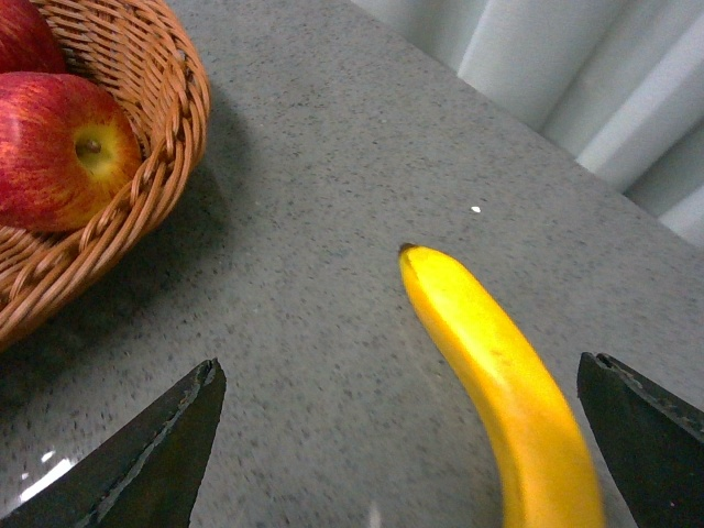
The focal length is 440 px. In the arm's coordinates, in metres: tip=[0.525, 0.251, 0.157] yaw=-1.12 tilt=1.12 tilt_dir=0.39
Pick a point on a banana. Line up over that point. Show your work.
Banana: at (496, 373)
Going straight down, the gripper lands at: (330, 466)
Offset right in the image ≈ 0.071 m
Offset up in the image ≈ 0.036 m
Image right, in the arm's axes = (cos(yaw), sin(yaw)) = (cos(-1.12), sin(-1.12)) = (0.436, -0.900)
Image up, in the arm's axes = (-sin(yaw), cos(yaw)) = (0.900, 0.436)
Move = offset right × image right + offset up × image up = 0.071 × (0.436, -0.900) + 0.036 × (0.900, 0.436) = (0.063, -0.048) m
New position = tip + move = (0.525, 0.251) + (0.063, -0.048) = (0.588, 0.203) m
Length of the move = √(0.063² + (-0.048)²) = 0.079 m
Lined up to begin with (within 0.02 m)? 0.079 ≥ 0.02, so no
